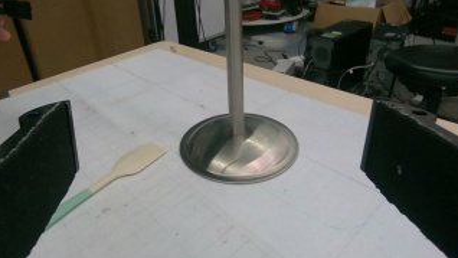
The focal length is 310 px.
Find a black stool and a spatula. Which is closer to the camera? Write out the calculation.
Black stool: at (437, 68), depth: about 96.6 cm
Spatula: at (140, 157), depth: about 39.7 cm
Depths: 39.7 < 96.6
Closer: spatula
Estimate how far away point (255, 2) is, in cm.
326.4
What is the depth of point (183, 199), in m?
0.33
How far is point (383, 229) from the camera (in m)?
0.27
